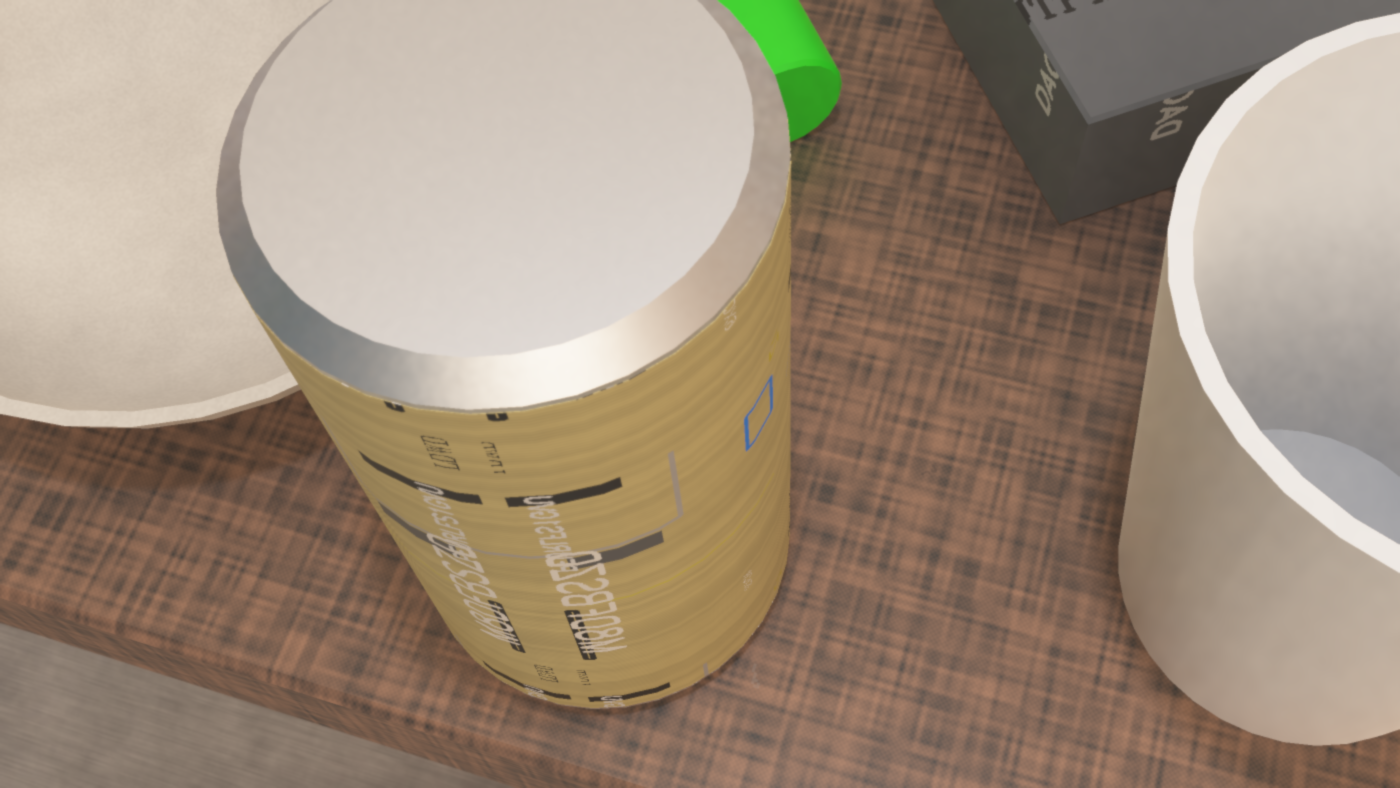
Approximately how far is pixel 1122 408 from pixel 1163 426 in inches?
3.37

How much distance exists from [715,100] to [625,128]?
0.035ft

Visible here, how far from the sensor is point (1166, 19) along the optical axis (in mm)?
283

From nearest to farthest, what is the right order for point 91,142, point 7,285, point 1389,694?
1. point 1389,694
2. point 7,285
3. point 91,142

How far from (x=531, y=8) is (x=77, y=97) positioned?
18.7cm

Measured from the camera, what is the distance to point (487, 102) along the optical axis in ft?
0.562

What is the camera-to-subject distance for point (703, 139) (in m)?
0.167

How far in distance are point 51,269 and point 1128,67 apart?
215 mm

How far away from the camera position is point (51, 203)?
0.314 meters

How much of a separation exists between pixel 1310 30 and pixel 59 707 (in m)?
1.069

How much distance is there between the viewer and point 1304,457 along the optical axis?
27.3 cm

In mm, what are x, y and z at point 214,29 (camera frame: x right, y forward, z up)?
(-107, 331, 80)

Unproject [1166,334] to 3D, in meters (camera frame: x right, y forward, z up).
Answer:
(0.058, 0.189, 0.007)

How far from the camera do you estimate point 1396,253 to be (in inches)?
9.25

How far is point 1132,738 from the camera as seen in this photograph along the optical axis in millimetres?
256

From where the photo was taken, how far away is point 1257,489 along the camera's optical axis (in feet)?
0.577

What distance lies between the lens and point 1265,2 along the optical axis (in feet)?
0.932

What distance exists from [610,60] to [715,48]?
12 mm

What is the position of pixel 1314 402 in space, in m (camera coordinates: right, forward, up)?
(0.109, 0.268, -0.002)

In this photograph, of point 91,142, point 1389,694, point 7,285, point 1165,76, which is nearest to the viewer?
point 1389,694

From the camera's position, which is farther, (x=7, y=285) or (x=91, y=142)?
(x=91, y=142)

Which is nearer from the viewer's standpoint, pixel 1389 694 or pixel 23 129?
pixel 1389 694
